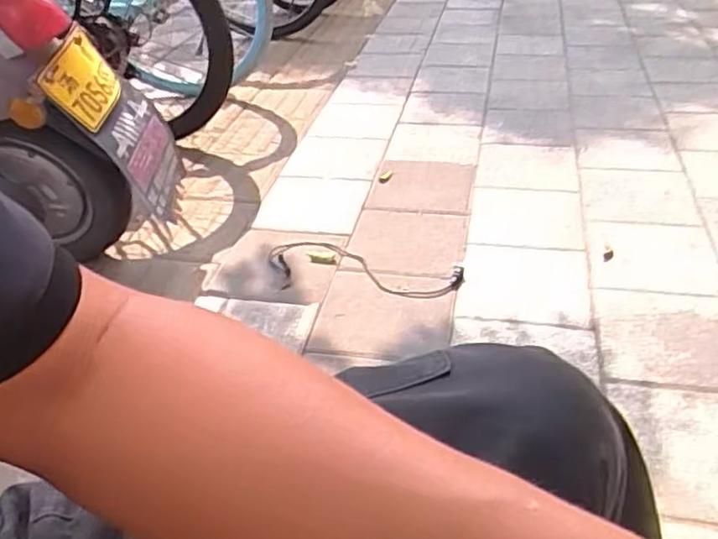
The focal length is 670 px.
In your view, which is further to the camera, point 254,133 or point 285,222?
point 254,133

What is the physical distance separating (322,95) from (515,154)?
26.46 inches

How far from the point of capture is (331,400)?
253 millimetres

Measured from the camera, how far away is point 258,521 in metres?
0.247

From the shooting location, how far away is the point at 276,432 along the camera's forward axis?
0.242 metres

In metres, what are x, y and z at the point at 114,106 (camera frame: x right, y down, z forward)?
(-0.418, -0.279, 1.142)

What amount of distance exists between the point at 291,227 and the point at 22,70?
620mm

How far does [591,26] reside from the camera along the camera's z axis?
2.393 metres

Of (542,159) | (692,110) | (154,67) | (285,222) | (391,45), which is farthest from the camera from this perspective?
(391,45)

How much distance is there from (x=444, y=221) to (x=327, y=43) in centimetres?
127.8

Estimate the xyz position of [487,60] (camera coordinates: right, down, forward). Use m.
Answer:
(0.434, -0.703, 2.253)

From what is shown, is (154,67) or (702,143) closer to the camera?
(702,143)

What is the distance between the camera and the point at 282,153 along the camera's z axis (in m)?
1.752

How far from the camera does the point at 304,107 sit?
1.972 meters

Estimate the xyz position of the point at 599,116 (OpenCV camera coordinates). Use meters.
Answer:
(0.659, -0.420, 1.831)

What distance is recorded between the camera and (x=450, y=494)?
0.743 feet

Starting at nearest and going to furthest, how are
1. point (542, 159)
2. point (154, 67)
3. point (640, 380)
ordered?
point (640, 380)
point (542, 159)
point (154, 67)

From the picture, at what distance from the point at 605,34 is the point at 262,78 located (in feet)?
3.935

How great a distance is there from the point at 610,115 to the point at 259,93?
1020 millimetres

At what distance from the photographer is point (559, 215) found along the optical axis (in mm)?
1442

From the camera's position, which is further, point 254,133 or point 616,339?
point 254,133

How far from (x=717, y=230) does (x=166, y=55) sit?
1656 millimetres

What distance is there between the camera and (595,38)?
230.5cm
